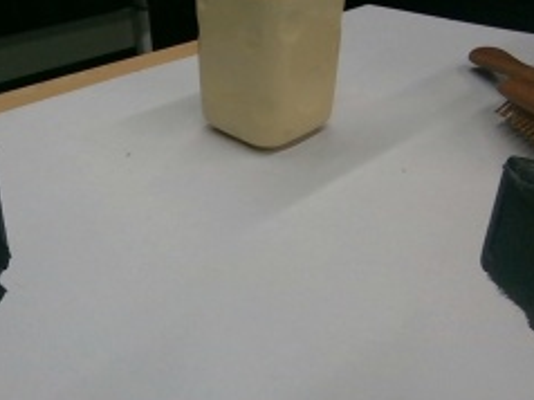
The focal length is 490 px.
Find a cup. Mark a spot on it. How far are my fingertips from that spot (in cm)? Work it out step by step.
Where the fingertips would meet: pixel (232, 170), depth ~ 10.8 cm
Cup: pixel (268, 5), depth ~ 29.3 cm
Forward = object depth - fingertip depth = 29.3 - 10.8 = 18.5 cm
Right of the fingertips ~ 3.0 cm
Down from the fingertips ~ -10.7 cm
Distance = sqrt(forward**2 + right**2 + down**2) = sqrt(18.5**2 + 3.0**2 + (-10.7)**2) = 21.6 cm
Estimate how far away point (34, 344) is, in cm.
21.4
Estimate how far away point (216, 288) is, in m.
0.241
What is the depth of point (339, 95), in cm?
44.0
